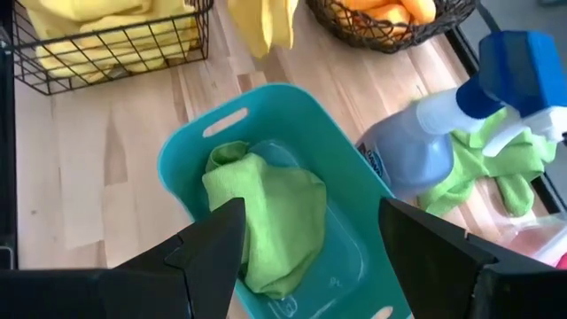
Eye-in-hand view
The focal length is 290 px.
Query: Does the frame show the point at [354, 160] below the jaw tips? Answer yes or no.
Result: no
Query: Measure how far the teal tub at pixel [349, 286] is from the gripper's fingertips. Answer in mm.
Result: 308 mm
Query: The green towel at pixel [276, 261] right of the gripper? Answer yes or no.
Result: no
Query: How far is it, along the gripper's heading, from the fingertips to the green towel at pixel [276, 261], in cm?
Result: 15.1 cm
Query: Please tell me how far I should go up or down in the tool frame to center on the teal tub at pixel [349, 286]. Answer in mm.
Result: down 228 mm
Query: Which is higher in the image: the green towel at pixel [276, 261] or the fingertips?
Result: the fingertips
